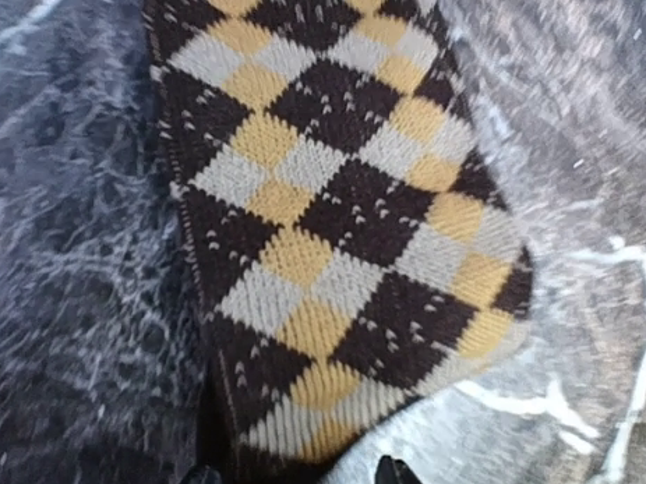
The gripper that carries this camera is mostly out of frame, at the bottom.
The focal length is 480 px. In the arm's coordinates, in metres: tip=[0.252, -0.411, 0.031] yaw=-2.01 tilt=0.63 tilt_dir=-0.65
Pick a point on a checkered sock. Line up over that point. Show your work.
Checkered sock: pixel (360, 257)
Where the gripper would land: (294, 472)
Offset right in the picture: about 0.015 m
Offset up in the picture: about 0.047 m
Picture right, in the arm's axes = (cos(yaw), sin(yaw)) = (cos(-2.01), sin(-2.01)) = (-0.425, -0.905)
Picture up, in the arm's axes = (-sin(yaw), cos(yaw)) = (0.905, -0.425)
Move = offset right * picture right + offset up * picture up = 0.015 * (-0.425, -0.905) + 0.047 * (0.905, -0.425) = (0.036, -0.034) m
New position = tip + move = (0.252, -0.411) + (0.036, -0.034) = (0.288, -0.445) m
Distance to move = sqrt(0.036^2 + (-0.034)^2) = 0.050 m
Lined up before moving (within 0.02 m)? 0.050 >= 0.02, so no
